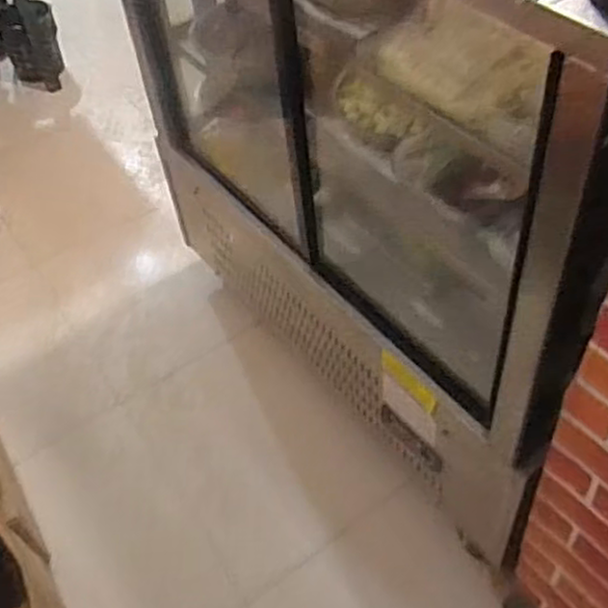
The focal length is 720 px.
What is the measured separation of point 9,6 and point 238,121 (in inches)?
55.90

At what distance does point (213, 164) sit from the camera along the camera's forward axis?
5.544 ft

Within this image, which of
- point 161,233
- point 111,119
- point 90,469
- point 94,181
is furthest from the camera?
point 111,119

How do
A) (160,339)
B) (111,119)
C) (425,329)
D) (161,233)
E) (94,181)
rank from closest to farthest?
(425,329)
(160,339)
(161,233)
(94,181)
(111,119)

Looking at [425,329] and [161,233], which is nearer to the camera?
[425,329]

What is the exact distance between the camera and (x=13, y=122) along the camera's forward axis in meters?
2.625

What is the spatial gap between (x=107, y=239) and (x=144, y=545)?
0.935 meters

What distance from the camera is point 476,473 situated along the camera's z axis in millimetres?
1412

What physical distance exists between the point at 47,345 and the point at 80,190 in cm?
61.9

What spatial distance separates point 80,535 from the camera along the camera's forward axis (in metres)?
1.566

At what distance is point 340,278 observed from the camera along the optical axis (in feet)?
5.223

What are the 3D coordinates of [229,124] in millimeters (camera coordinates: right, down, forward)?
(-168, -411, 1644)

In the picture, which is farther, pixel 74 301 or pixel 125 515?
pixel 74 301

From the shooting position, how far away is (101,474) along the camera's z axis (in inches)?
64.07

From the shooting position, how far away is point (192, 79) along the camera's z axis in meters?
1.593

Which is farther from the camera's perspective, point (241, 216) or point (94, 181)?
point (94, 181)

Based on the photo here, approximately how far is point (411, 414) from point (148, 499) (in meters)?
0.578

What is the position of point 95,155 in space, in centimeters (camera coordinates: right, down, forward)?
(-69.5, -50.3, 245.6)

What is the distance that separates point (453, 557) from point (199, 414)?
0.616 m

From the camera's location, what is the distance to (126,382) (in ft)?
5.794

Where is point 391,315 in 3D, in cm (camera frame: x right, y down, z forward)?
(19.1, 2.3, 155.2)

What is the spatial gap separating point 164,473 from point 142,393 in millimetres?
234

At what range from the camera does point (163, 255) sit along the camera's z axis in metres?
2.012
